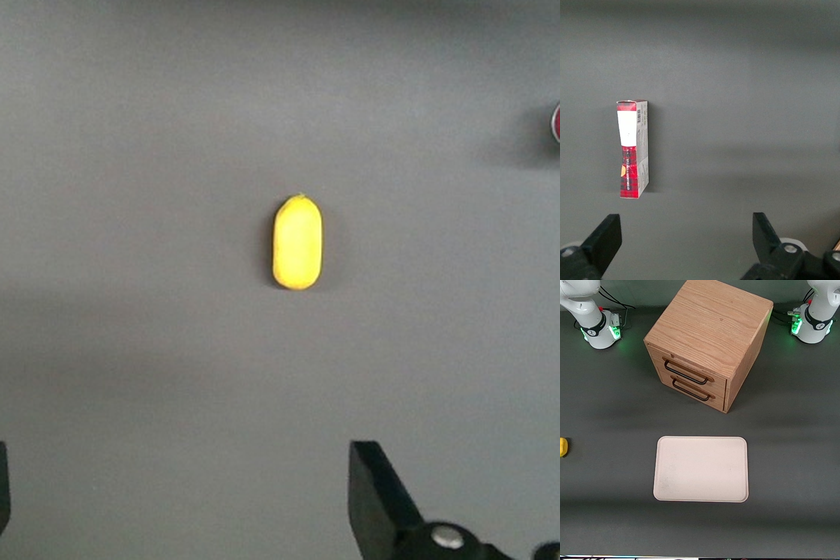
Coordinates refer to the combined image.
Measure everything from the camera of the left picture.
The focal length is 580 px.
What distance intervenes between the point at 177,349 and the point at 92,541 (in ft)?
0.780

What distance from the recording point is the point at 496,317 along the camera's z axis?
0.610 meters

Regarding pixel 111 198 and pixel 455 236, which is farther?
pixel 455 236

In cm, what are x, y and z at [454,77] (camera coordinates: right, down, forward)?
(16.1, -19.0, 55.3)

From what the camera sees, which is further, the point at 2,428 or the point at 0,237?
the point at 2,428

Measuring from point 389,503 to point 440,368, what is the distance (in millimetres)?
523

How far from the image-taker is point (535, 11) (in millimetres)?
549

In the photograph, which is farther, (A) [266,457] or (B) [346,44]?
(A) [266,457]

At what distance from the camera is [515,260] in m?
0.599

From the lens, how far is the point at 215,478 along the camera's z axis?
0.613 m

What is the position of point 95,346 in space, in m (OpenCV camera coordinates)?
(-0.186, 0.067, 0.569)

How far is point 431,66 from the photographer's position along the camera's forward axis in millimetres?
549

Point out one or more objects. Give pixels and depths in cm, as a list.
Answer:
- yellow lemon (298, 243): 52.3 cm

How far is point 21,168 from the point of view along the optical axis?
524 mm

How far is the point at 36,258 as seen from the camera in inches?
21.40

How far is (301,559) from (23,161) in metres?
0.508

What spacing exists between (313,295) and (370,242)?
0.248 feet

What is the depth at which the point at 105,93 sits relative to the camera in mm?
519
